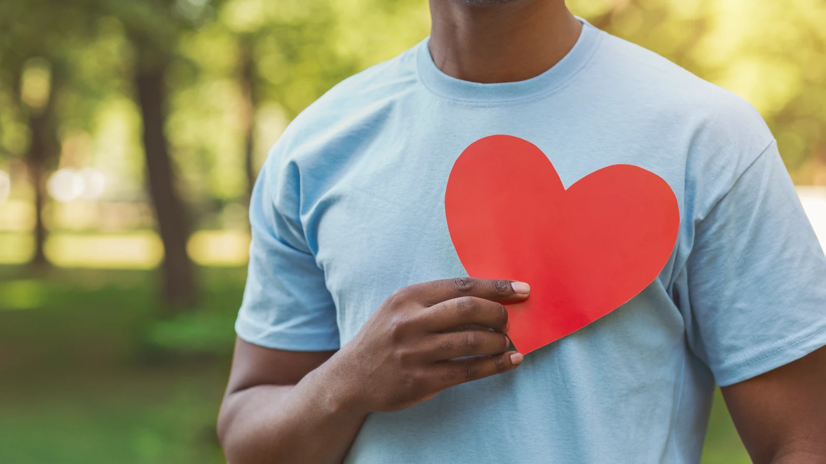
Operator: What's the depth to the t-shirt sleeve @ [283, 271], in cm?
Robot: 110.4 cm.
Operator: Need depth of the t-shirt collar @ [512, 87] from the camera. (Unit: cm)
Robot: 100.9 cm.
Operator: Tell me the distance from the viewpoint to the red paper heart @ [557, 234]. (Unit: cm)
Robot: 98.0 cm.
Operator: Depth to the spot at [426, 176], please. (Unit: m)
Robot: 1.009 m.
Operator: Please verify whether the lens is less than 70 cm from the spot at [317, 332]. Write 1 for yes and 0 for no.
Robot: 0
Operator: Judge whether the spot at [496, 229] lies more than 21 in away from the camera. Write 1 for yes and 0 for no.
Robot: 1
